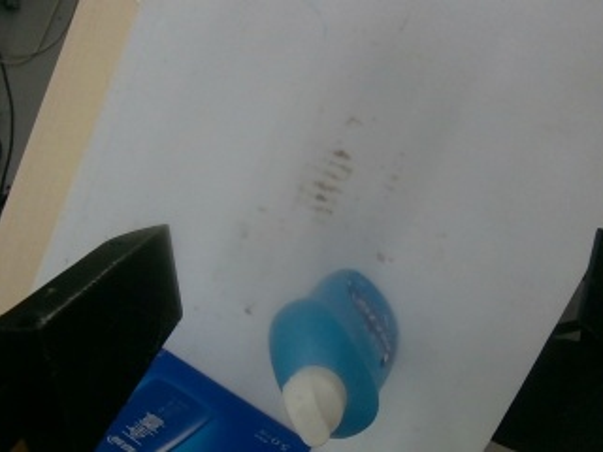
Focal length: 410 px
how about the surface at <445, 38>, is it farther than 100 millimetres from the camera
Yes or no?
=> yes
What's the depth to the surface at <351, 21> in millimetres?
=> 380
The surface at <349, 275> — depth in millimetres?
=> 363
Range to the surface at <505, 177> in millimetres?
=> 344
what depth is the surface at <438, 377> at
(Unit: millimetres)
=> 366
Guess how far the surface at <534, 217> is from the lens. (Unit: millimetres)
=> 339
